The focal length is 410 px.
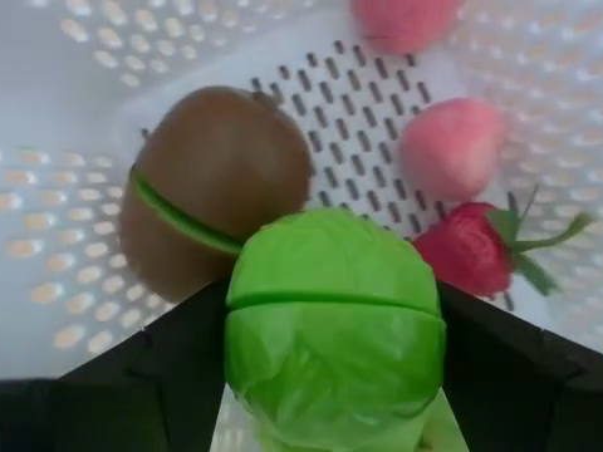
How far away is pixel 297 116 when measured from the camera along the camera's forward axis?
0.486 feet

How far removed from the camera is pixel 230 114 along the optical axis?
0.331 ft

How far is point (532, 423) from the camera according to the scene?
0.211 ft

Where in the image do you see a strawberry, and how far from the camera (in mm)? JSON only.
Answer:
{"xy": [469, 246], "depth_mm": 127}

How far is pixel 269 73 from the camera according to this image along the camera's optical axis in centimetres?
14.6

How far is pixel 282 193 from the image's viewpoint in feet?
0.35

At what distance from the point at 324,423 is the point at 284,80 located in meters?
0.12

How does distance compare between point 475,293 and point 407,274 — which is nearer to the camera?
point 407,274

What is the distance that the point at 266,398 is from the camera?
0.245ft

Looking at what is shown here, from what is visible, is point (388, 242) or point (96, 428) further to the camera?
point (388, 242)

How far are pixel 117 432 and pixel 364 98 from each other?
132 mm

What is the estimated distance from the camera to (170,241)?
0.10 m

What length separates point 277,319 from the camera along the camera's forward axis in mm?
74

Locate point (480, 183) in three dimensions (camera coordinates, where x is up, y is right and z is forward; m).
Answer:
(0.013, 0.057, 0.130)

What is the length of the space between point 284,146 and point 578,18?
79mm

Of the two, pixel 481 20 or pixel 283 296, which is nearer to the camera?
pixel 283 296

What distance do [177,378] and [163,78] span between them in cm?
10.9

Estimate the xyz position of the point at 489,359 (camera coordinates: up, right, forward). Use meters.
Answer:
(-0.025, 0.035, 0.075)
